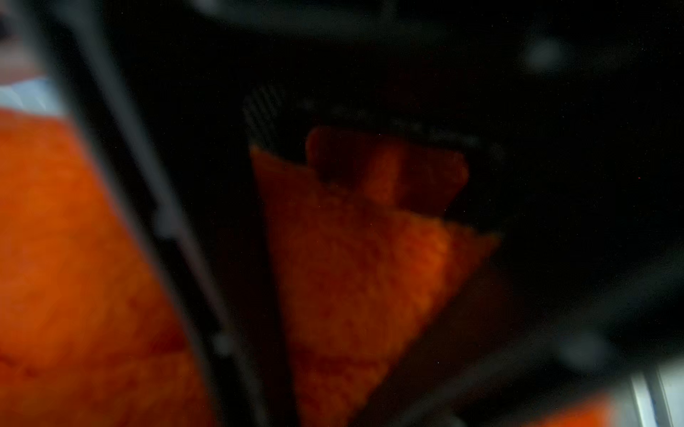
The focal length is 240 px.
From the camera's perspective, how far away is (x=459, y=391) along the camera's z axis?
2.43 inches

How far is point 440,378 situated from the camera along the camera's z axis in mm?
53

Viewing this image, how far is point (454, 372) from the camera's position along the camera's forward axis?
48 millimetres

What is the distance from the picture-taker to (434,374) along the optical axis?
0.176 ft
